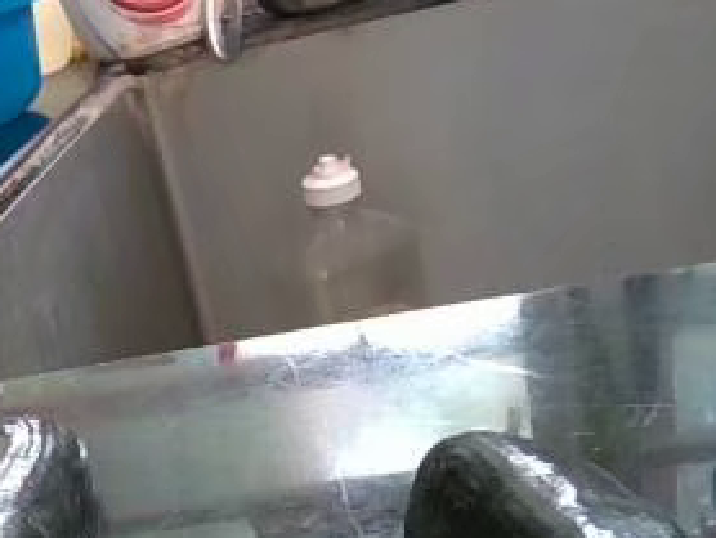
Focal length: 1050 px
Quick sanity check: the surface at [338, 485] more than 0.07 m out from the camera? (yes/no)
yes

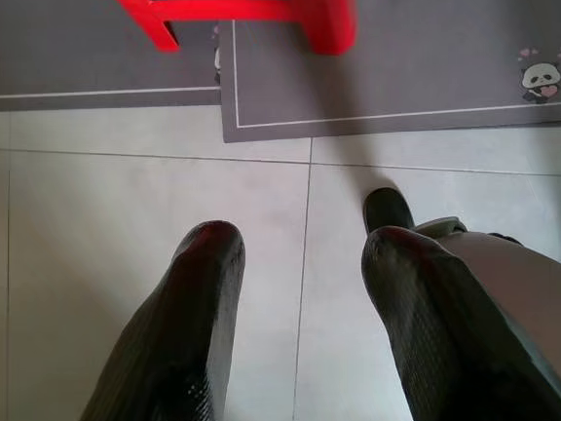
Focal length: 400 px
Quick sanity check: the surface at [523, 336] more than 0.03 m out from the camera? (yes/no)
yes

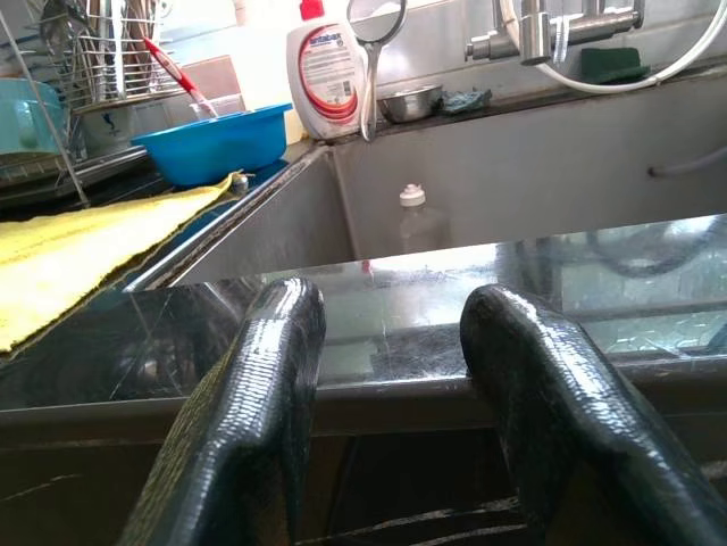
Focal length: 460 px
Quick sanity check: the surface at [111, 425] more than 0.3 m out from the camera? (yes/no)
no

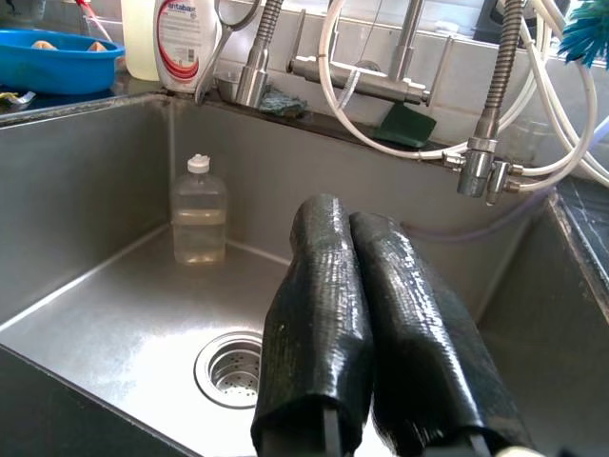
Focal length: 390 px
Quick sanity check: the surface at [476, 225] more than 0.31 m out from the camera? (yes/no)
yes

